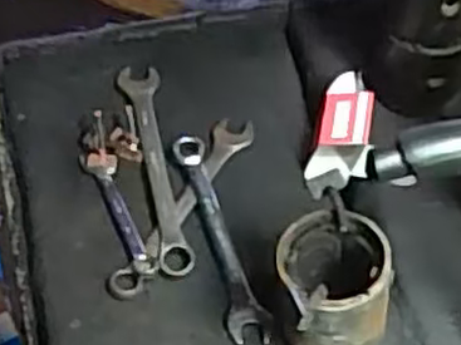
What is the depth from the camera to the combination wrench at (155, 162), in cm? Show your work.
Opposite edges: (132, 70), (175, 278)
Actual size parallel to the image plane ≈ 18.3 cm
Size in pixels = √((175 − 132)² + (278 − 70)²) = 212 px
Focal length ≈ 890 px
Distance from the camera = focal length × actual size ÷ size in pixels = 890 × 18.3 ÷ 212 = 76.8 cm
